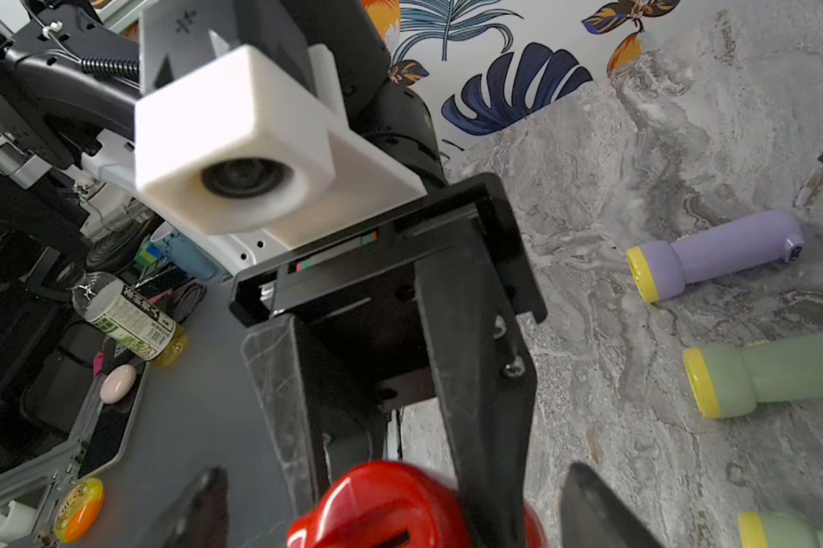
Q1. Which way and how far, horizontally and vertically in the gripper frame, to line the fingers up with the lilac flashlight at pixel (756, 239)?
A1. right 28.2 centimetres, down 10.2 centimetres

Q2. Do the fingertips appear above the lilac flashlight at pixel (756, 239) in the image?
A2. no

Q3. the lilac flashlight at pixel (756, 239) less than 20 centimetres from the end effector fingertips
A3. no

